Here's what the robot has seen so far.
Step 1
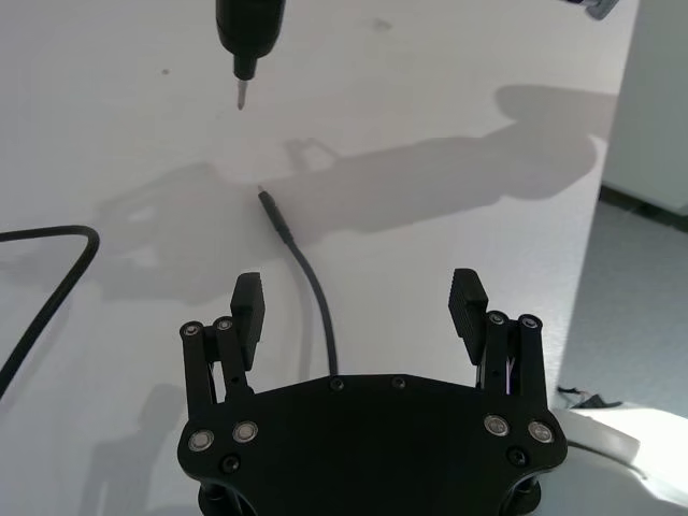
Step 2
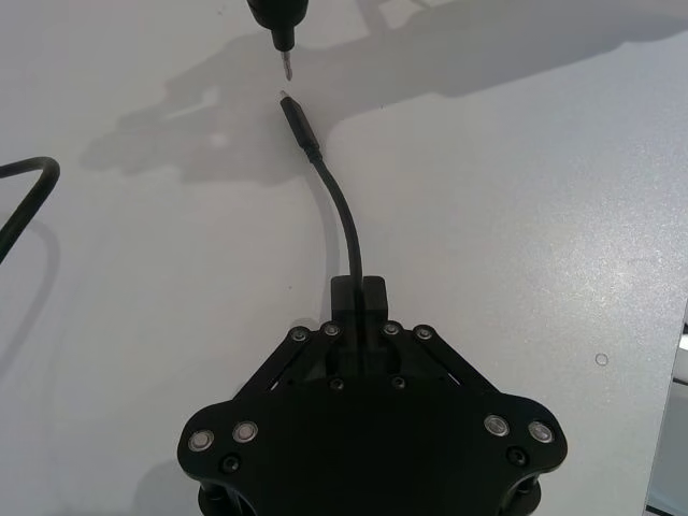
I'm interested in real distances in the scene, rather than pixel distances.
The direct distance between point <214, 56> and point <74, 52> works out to 4 in.
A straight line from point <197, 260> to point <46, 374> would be 4 in long.
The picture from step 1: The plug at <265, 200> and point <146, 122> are 6 in apart.
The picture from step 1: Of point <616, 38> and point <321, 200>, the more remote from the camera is point <616, 38>.
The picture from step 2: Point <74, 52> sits 12 in from the camera.
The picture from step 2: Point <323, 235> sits 10 in from the camera.
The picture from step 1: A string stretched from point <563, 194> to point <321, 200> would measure 9 in.
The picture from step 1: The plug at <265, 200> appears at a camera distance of 14 in.
